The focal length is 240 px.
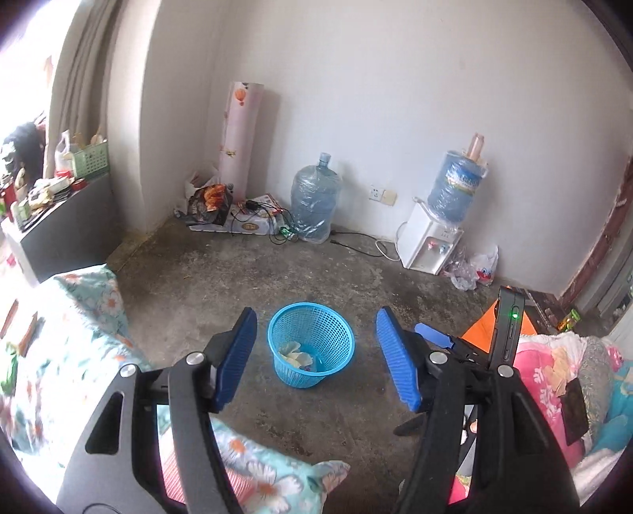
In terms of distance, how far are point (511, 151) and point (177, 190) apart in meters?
2.186

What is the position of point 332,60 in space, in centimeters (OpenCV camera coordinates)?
(8.1, -106.1, 104.4)

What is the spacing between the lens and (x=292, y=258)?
4.174 feet

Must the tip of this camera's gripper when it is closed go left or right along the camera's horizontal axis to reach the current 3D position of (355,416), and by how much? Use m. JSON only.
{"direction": "right", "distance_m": 0.127}

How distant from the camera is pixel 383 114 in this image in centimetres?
119.4

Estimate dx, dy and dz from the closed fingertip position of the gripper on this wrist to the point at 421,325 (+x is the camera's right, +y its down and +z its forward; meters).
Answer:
(0.144, 0.069, 0.175)

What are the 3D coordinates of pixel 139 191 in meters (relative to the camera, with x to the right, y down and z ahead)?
(-0.896, -0.299, 0.946)

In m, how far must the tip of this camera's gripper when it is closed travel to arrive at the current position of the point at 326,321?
0.677

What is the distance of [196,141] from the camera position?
1289 mm

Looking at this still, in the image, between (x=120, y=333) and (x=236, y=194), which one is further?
(x=236, y=194)

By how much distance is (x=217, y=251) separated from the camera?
45.65 inches

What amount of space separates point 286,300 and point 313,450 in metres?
0.635

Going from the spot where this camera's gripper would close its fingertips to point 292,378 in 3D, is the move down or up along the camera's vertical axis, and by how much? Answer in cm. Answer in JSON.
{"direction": "down", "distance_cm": 34.6}

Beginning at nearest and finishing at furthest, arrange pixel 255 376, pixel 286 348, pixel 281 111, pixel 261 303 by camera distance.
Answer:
pixel 255 376
pixel 286 348
pixel 261 303
pixel 281 111

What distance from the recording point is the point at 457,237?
1276 mm

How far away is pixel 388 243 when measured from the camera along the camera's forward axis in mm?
1632

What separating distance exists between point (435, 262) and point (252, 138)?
1.340 metres

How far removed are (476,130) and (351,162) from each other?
0.858 metres

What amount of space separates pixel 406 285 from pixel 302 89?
1.275 meters

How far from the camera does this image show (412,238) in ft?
4.670

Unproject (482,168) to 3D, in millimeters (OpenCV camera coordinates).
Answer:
(879, -443, 1024)

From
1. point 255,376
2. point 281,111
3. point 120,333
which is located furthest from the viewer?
point 281,111

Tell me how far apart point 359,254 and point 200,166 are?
1.204m

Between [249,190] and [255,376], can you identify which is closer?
[255,376]

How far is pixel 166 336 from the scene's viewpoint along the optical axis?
731 mm

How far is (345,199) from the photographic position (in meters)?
1.520
